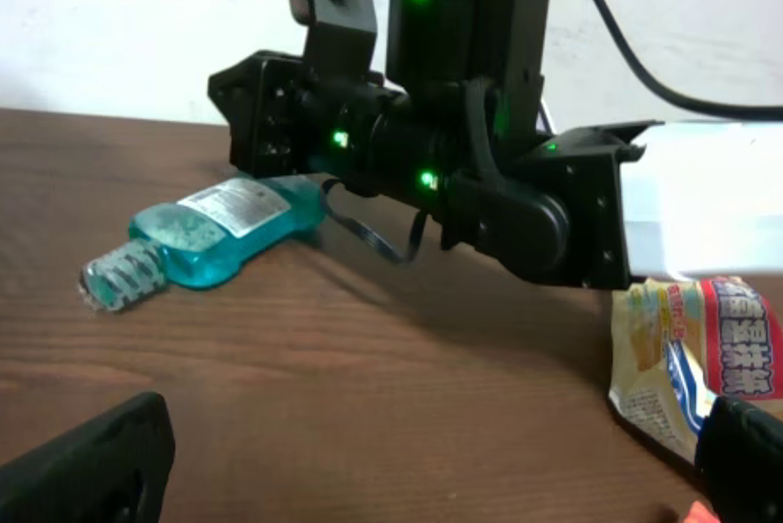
- the snack bag at x=664, y=375 offset from fingertips along pointing direction: 16 cm
- the bottle left/right of gripper: left
- range to the bottle: 36 cm
- L/R of the snack bag at x=664, y=375 w.r.t. gripper: right
